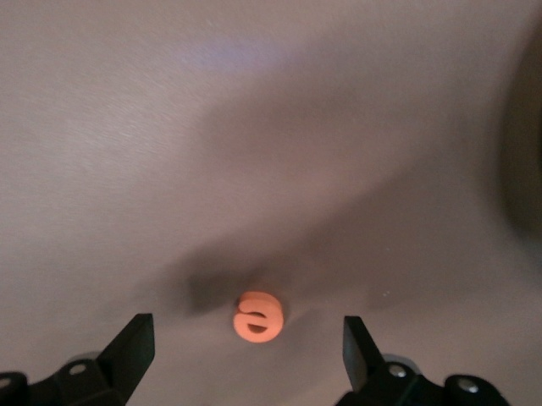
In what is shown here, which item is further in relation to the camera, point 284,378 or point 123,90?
point 284,378

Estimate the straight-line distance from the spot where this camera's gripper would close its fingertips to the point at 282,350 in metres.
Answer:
0.03

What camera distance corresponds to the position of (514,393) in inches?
7.54

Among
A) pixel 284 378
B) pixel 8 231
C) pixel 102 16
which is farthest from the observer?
pixel 284 378

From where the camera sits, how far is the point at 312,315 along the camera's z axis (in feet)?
0.58

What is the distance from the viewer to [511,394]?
0.19 metres

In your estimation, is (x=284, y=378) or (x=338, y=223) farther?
(x=284, y=378)

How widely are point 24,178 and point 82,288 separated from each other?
0.06 meters

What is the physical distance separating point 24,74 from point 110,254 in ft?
0.29

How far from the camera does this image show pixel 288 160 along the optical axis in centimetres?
15.4

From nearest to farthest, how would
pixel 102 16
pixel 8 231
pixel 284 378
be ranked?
pixel 102 16 → pixel 8 231 → pixel 284 378

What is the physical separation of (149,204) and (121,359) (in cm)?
7.0

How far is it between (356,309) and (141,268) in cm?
11.5

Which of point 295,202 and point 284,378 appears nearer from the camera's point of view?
point 295,202

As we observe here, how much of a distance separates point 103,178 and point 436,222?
0.16m

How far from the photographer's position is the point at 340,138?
0.15 m

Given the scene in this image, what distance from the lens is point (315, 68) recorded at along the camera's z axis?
144mm

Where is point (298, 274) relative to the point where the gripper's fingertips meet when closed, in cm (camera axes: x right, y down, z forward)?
(2.4, -2.3, 0.6)

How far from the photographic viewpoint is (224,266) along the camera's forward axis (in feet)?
0.55

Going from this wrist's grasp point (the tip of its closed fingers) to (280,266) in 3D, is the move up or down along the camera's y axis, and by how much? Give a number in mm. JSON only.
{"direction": "up", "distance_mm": 28}

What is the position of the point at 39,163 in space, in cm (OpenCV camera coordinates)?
(-11.0, -1.9, 15.3)

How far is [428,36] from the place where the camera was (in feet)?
0.46

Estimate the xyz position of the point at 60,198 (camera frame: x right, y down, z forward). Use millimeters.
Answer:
(-103, -3, 158)

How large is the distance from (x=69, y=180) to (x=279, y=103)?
10.6 cm

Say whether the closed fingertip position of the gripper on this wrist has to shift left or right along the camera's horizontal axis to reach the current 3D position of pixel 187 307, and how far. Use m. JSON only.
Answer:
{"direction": "left", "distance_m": 0.035}

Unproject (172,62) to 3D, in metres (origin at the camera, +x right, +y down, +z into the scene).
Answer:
(-0.044, -0.062, 0.142)

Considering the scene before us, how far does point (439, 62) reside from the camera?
0.14 m
